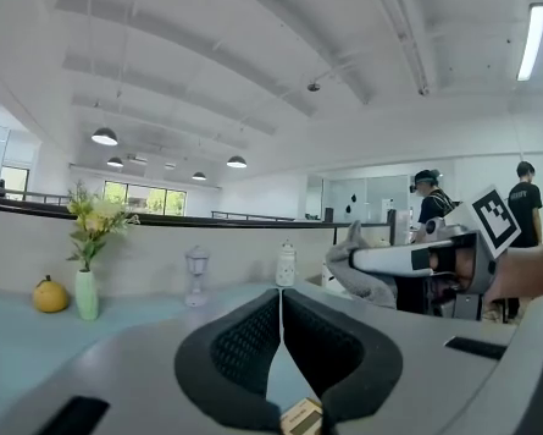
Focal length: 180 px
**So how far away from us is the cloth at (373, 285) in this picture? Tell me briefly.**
Maybe 0.16 m.

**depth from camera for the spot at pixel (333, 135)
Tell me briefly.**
3.96 m from the camera.

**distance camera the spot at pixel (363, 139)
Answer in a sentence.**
The depth is 3.47 m.

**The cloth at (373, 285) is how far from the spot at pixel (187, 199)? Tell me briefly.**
approx 6.20 m

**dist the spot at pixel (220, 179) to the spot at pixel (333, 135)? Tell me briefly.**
roughly 3.66 m

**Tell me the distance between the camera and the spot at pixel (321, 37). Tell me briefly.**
Depth: 1.95 m.

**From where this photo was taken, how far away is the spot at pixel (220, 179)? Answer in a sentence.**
It's roughly 5.71 m from the lens.

